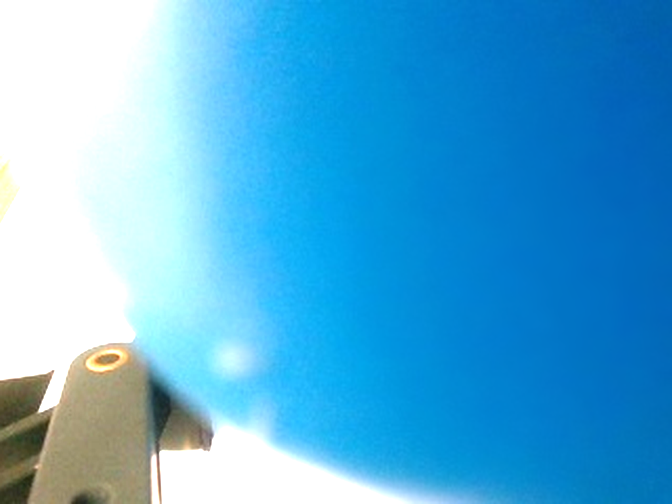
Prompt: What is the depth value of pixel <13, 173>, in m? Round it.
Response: 1.39

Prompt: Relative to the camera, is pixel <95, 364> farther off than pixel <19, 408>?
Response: no

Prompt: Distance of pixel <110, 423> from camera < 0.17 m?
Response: yes

